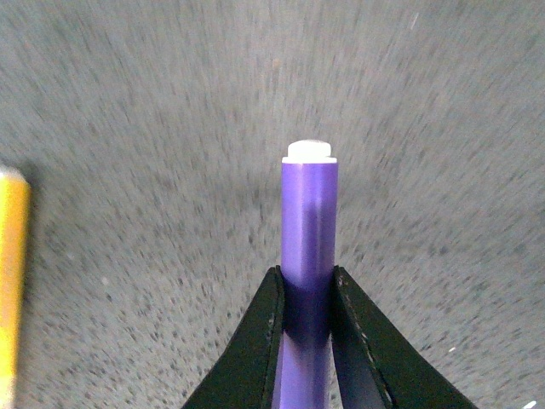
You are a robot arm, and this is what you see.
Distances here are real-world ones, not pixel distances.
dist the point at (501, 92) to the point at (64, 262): 0.28 meters.
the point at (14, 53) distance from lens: 0.22 meters.
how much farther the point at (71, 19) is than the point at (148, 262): 0.04 meters.
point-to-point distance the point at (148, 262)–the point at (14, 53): 0.17 meters.
